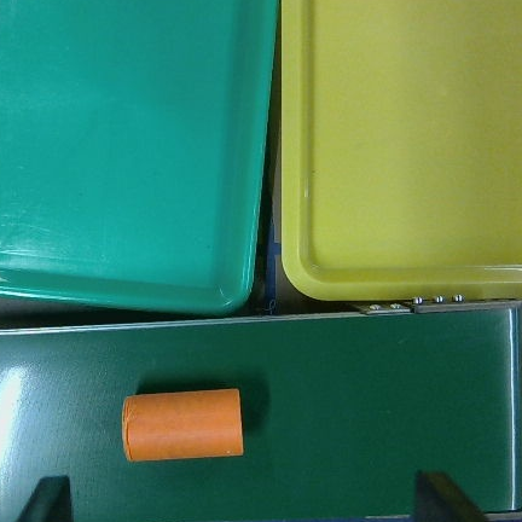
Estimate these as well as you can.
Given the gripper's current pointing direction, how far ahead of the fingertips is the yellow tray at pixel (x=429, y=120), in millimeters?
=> 313
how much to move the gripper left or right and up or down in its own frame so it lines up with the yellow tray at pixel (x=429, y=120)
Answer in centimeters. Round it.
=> right: 17 and up: 16
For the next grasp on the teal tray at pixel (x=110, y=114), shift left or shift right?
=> left
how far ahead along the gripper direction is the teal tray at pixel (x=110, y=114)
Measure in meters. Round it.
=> 0.32
